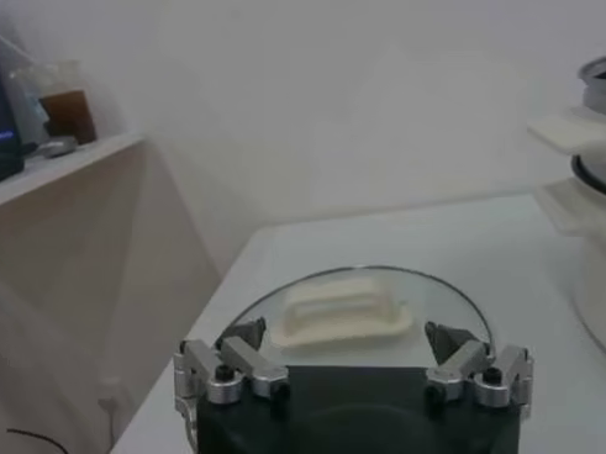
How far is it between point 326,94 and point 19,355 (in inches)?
39.63

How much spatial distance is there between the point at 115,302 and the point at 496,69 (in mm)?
862

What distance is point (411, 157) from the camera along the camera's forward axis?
63.8 cm

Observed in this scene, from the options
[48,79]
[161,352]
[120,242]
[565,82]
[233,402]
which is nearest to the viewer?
[233,402]

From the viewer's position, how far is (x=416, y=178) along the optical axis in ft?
2.135

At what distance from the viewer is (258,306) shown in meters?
0.502

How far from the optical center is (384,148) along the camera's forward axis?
2.106 ft

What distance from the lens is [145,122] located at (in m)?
0.715

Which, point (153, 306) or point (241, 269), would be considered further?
point (153, 306)

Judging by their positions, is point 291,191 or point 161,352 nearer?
point 291,191

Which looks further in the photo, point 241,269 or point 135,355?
point 135,355

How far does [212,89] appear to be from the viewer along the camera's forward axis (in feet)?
2.181

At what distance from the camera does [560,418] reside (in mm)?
284

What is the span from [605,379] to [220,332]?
37.7 cm

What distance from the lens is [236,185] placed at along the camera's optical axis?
72.7 cm

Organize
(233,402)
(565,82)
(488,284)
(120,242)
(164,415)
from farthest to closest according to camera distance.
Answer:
(120,242)
(565,82)
(488,284)
(164,415)
(233,402)

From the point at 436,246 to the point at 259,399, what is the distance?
0.440m

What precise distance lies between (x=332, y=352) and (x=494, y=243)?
0.881ft

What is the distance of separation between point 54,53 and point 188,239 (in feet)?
1.243

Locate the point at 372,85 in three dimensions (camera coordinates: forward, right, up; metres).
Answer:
(0.607, 0.105, 0.213)

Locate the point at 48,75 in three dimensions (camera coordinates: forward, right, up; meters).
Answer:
(0.659, -0.396, 0.236)

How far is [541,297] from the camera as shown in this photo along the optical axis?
401 mm

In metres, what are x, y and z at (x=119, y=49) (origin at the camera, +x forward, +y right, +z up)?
(0.671, -0.294, 0.284)
